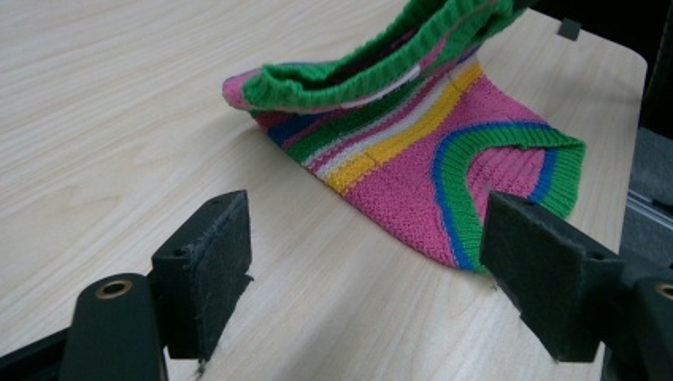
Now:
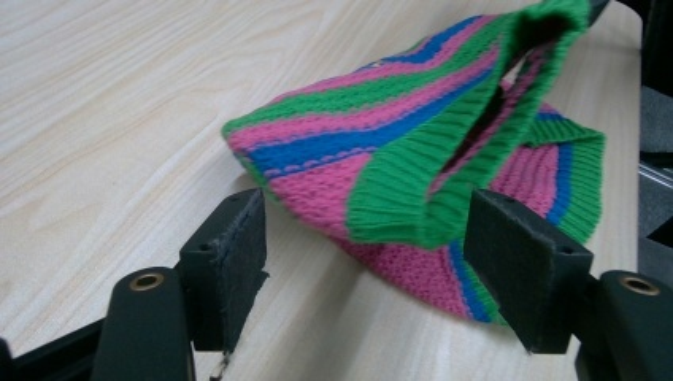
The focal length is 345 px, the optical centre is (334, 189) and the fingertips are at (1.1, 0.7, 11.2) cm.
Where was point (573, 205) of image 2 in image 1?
[552, 191]
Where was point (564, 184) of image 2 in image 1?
[546, 177]
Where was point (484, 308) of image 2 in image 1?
[469, 259]
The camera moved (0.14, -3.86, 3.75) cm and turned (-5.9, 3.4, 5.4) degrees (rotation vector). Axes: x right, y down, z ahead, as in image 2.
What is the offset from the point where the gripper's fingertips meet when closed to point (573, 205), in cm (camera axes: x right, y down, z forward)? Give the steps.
Same point in image 1: (552, 191)
Lens distortion: small
With the camera's turn undone = (552, 191) rotated by (5.9, -3.4, -5.4) degrees = (523, 137)
Shift in y = 137 − 205 = -68 px
Pixels from centre = 137 − 189 = -52 px
Depth = (focal length × move down − pixels from centre × move ahead) ÷ shift = (345 × (-3.86) − (-52) × 3.75) ÷ (-68) = (-1331.7 − (-195)) ÷ (-68) = -1136.7 ÷ (-68) = 16.7 cm
Right of the camera ≈ 11.7 cm
Down from the camera ≈ 0.8 cm
From the fingertips = (right, down, depth) − fingertips = (11.7, 0.8, 16.7) − (1.1, 0.7, 11.2) = (10.6, 0.1, 5.5) cm
Is that point where the fingertips would close? no
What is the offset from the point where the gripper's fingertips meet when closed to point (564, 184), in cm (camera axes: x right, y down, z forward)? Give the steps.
Same point in image 1: (546, 177)
Lens distortion: small
With the camera's turn undone = (546, 177) rotated by (5.9, -3.4, -5.4) degrees = (517, 124)
Shift in y = 124 − 184 = -60 px
Pixels from centre = 124 − 189 = -65 px
Depth = (focal length × move down − pixels from centre × move ahead) ÷ shift = (345 × (-3.86) − (-65) × 3.75) ÷ (-60) = (-1331.7 − (-243.75)) ÷ (-60) = -1087.95 ÷ (-60) = 18.1 cm
Right of the camera = (x − centre x) × depth ÷ focal length = (564 − 334) × 18.1 ÷ 345 = 12.1 cm
Down from the camera = (y − centre y) × depth ÷ focal length = (184 − 189) × 18.1 ÷ 345 = -0.3 cm
From the fingertips = (right, down, depth) − fingertips = (12.1, -0.3, 18.1) − (1.1, 0.7, 11.2) = (11.0, -1.0, 6.9) cm
Is that point where the fingertips would close? no
